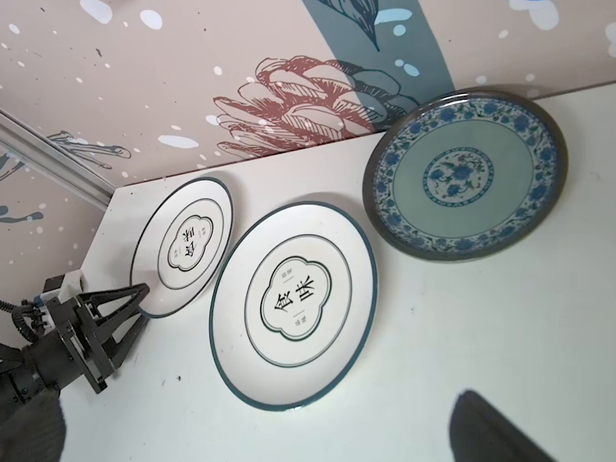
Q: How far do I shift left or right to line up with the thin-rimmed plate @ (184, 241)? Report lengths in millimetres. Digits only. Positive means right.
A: -91
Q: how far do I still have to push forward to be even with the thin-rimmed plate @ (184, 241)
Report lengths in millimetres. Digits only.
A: 367
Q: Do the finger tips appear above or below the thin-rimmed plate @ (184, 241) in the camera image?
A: below
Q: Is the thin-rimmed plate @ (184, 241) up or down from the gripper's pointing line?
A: down
